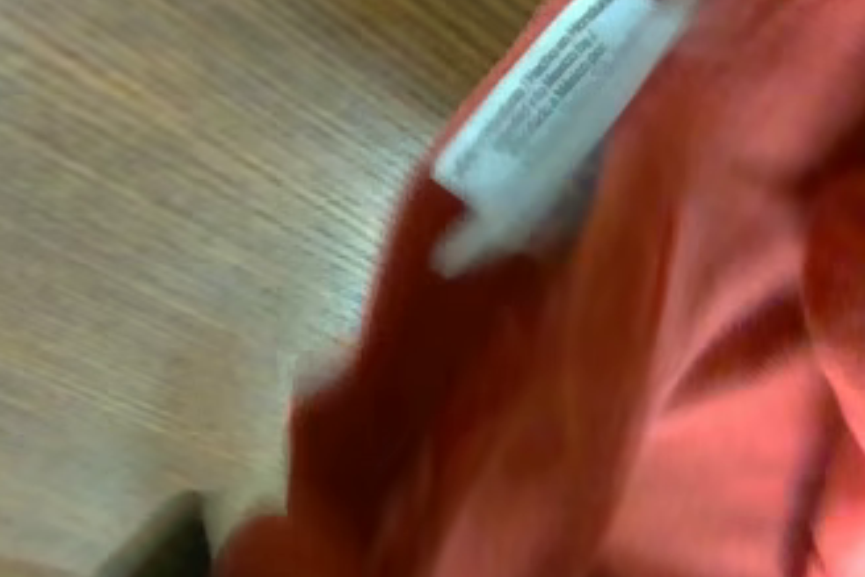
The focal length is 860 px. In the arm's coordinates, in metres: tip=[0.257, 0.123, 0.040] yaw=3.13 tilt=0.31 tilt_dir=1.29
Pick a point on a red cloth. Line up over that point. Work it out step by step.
Red cloth: at (758, 414)
Spot straight below the gripper: (386, 245)
Error right in the image ≈ 0.061 m
Error up in the image ≈ -0.024 m
Image right, in the arm's axes = (cos(yaw), sin(yaw)) = (cos(3.13), sin(3.13)) = (-1.000, 0.012)
Image up, in the arm's axes = (-sin(yaw), cos(yaw)) = (-0.012, -1.000)
Move = error right * image right + error up * image up = 0.061 * (-1.000, 0.012) + (-0.024) * (-0.012, -1.000) = (-0.061, 0.025) m
Target = tip + move = (0.257, 0.123) + (-0.061, 0.025) = (0.196, 0.148) m
Length of the move = sqrt((-0.061)^2 + 0.025^2) = 0.066 m
Already lined up (within 0.02 m)? 0.066 >= 0.02, so no
